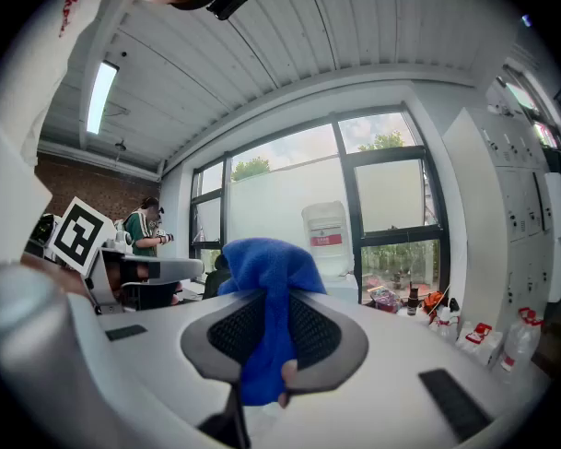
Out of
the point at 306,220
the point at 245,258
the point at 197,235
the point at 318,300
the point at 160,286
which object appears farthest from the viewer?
the point at 197,235

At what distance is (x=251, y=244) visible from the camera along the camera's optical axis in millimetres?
114

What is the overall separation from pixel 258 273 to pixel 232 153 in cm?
241.8

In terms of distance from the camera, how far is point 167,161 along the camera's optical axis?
7.756 feet

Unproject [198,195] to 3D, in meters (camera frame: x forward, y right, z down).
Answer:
(2.375, -1.542, -0.535)

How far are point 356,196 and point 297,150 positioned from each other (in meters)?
0.922

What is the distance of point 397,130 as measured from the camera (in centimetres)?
111.6

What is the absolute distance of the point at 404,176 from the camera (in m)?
1.101

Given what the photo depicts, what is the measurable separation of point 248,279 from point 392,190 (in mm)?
1606

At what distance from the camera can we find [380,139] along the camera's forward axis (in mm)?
1198

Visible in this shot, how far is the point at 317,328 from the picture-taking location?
0.068 meters

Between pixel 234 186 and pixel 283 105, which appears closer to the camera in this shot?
pixel 283 105

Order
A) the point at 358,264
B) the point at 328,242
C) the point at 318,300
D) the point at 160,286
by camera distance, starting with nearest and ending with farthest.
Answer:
the point at 318,300
the point at 160,286
the point at 328,242
the point at 358,264

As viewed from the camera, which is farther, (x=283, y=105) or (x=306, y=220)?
(x=283, y=105)

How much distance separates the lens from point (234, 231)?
1936 mm

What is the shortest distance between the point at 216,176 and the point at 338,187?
2.007m

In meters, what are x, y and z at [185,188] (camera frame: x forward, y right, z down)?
(2.261, -1.767, -0.666)

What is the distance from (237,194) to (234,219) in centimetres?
36.9

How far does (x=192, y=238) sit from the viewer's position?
2.283 meters

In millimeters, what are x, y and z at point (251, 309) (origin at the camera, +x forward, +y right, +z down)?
(81, -19, 55)

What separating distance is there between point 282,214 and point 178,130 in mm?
2147

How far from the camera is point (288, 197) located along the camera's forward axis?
1.614m

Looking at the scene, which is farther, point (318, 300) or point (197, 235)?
point (197, 235)
